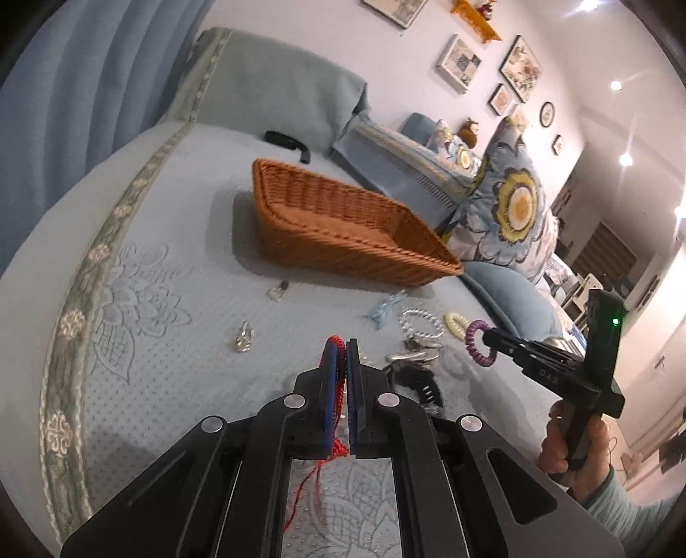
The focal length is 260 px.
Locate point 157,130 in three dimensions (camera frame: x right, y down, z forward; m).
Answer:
(-0.560, -0.464, 0.548)

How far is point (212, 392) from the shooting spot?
0.469ft

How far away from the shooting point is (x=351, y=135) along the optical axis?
1021 millimetres

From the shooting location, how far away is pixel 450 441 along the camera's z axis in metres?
0.064

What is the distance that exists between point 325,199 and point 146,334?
1.045 ft

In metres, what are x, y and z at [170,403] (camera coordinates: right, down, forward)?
(-0.103, 0.072, 0.122)

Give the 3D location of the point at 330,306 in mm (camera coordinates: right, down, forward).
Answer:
(-12, 22, 259)

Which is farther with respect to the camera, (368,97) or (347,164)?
(368,97)

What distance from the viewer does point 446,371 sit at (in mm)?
259

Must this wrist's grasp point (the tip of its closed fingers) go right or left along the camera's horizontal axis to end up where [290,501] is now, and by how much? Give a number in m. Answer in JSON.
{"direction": "left", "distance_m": 0.029}

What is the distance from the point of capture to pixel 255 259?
26.3cm

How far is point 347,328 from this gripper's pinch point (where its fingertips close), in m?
0.116

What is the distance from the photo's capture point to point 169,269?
0.653 feet

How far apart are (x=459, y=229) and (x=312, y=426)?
571mm

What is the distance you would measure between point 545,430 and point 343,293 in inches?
13.76

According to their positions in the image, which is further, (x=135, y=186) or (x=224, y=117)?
(x=224, y=117)

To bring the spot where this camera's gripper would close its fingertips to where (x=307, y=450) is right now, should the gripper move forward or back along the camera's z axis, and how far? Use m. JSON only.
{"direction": "back", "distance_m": 0.065}

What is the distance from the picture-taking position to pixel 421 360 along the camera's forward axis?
250mm

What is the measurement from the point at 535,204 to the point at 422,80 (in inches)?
46.18

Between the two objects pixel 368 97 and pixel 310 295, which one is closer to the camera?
pixel 310 295

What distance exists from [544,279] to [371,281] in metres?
2.171

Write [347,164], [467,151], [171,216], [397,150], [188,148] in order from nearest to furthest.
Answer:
[171,216], [188,148], [397,150], [347,164], [467,151]

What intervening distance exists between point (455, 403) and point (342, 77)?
126.8 centimetres

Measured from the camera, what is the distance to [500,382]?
0.287 m

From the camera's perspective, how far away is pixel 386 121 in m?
1.295

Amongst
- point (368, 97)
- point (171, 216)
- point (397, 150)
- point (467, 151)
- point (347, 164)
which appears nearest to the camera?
point (171, 216)

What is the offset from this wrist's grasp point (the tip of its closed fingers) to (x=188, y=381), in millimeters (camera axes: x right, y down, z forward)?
(-98, 27, 9)
